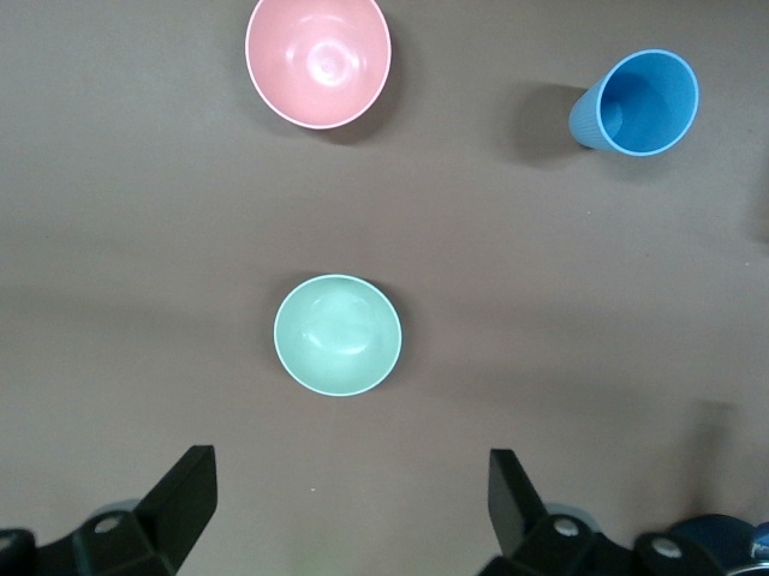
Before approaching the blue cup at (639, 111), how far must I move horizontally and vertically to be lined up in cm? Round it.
26 cm right, 20 cm up
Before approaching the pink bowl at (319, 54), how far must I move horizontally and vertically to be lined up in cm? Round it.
6 cm left, 26 cm up
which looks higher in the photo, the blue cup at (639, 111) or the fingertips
the blue cup at (639, 111)
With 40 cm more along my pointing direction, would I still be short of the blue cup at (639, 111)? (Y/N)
N
